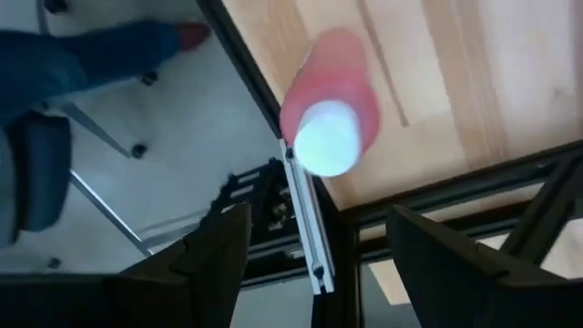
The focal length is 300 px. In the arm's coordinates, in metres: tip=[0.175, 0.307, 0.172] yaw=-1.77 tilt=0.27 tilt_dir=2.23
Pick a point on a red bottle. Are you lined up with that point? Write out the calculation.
Red bottle: at (329, 115)
Going straight down, the gripper lands at: (326, 178)
Gap right in the picture ≈ -0.002 m
Gap up in the picture ≈ 0.028 m
Picture right, in the arm's axes = (cos(yaw), sin(yaw)) = (cos(-1.77), sin(-1.77)) = (-0.198, -0.980)
Picture up, in the arm's axes = (-sin(yaw), cos(yaw)) = (0.980, -0.198)
Move = gap right × picture right + gap up × picture up = -0.002 × (-0.198, -0.980) + 0.028 × (0.980, -0.198) = (0.028, -0.004) m
Goal = tip + move = (0.175, 0.307) + (0.028, -0.004) = (0.203, 0.303) m
Length of the move = √(0.028² + (-0.004)²) = 0.028 m
Lined up (within 0.02 m)? 0.028 ≥ 0.02, so no
